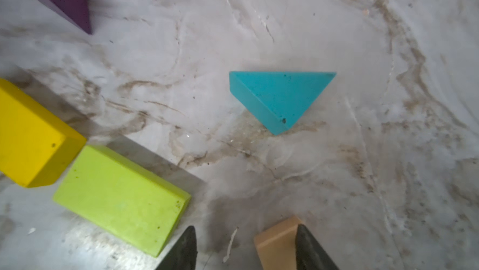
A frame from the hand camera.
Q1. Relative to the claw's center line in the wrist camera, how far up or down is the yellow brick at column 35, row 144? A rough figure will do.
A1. Up 4 centimetres.

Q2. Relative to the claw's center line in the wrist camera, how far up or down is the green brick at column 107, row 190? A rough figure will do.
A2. Up 2 centimetres.

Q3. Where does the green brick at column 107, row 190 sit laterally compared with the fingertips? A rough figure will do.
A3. Left 7 centimetres.

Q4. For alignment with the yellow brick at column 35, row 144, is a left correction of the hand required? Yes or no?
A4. Yes.

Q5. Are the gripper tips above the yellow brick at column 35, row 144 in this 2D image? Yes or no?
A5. No.

